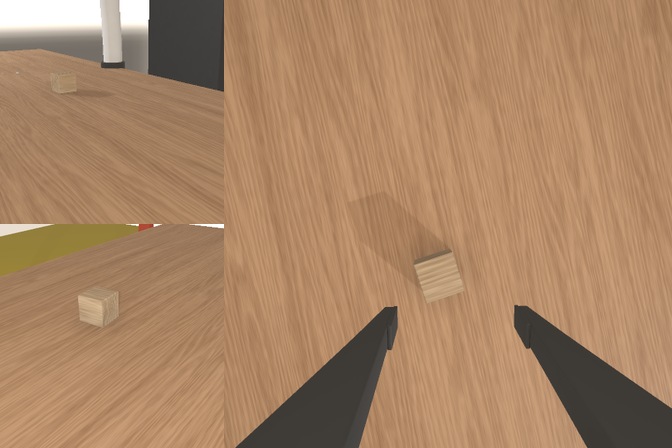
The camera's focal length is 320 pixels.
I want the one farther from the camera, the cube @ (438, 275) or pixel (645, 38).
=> pixel (645, 38)
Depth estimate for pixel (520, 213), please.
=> 40.6 cm
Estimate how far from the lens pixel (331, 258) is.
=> 39.0 cm
